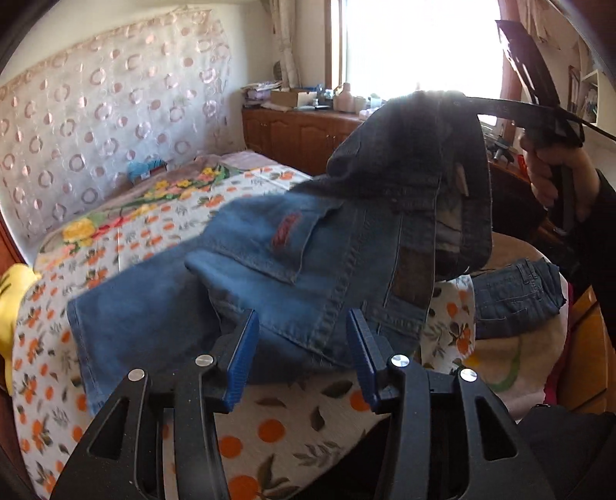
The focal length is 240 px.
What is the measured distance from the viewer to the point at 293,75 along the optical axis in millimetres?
1628

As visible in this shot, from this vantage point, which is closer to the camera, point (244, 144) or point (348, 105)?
point (348, 105)

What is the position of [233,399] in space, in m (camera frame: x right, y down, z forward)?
(-0.023, 0.047, 0.066)

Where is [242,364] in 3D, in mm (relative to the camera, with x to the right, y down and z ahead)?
(-23, 41, 82)

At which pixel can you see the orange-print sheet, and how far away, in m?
[269,427], 0.153 m

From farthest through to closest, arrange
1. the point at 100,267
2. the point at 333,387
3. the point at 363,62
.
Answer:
the point at 363,62 > the point at 100,267 > the point at 333,387

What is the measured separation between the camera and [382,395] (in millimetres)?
63

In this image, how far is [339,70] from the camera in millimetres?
1494

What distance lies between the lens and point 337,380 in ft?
0.61

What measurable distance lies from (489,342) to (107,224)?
140.4cm

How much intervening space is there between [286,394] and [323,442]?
0.05 metres

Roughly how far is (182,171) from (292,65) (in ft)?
4.58

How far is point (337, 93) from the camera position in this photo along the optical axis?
1465mm

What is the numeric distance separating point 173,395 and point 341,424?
0.492 feet

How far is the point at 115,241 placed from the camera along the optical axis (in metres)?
0.32

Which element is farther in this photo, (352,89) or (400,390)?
(352,89)

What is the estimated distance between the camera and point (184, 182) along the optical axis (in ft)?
3.57

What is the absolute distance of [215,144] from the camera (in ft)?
6.11
